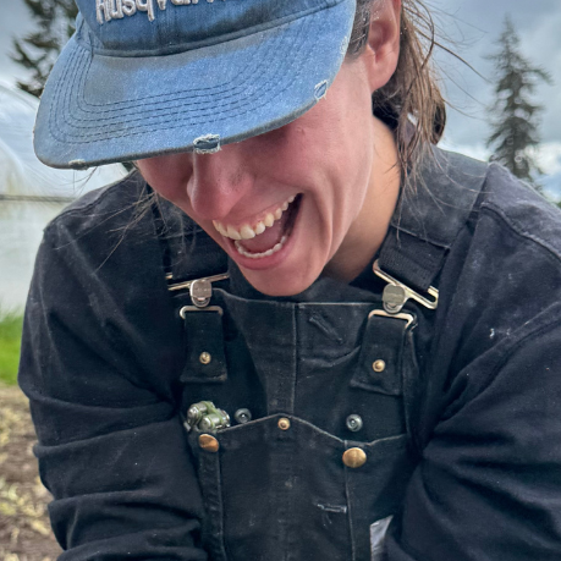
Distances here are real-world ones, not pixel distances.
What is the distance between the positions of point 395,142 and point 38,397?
69cm

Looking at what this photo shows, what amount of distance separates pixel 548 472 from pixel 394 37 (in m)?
0.63

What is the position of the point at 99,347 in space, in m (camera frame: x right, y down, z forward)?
(-0.28, 0.10, 1.59)

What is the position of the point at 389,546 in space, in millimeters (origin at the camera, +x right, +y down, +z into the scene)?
(161, 391, 1478)

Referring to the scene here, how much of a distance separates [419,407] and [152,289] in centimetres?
44

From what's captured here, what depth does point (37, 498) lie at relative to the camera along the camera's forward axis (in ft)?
17.2

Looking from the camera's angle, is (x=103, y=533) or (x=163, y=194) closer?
(x=163, y=194)

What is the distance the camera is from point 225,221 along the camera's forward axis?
1310 mm

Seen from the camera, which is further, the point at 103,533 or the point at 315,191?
the point at 103,533

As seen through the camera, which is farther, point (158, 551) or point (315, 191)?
point (158, 551)

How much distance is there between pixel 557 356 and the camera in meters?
1.39

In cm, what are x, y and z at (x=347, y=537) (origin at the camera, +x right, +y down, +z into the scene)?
(10, 39, 152)

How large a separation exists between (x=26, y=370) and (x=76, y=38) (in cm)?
58

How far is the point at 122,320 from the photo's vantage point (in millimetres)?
1560

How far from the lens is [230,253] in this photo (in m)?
1.40

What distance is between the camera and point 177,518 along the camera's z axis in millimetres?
1573

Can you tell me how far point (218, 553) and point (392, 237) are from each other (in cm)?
57

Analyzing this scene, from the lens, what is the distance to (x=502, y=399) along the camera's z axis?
4.56 feet

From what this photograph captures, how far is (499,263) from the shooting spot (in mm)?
1443

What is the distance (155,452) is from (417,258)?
50 centimetres

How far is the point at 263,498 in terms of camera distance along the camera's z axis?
1557 mm
